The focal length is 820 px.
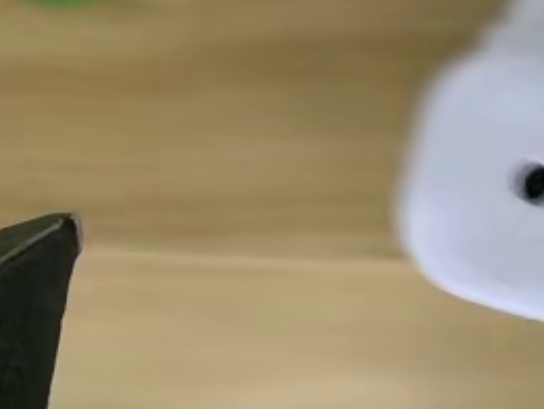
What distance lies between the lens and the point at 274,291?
0.710 ft

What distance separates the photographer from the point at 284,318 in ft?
0.710

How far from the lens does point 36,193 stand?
0.740 feet

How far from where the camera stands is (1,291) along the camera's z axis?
78 millimetres

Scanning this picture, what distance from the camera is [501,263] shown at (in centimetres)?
15.9

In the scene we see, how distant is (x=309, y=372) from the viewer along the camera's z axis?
216 millimetres

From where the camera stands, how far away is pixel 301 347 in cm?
21.6
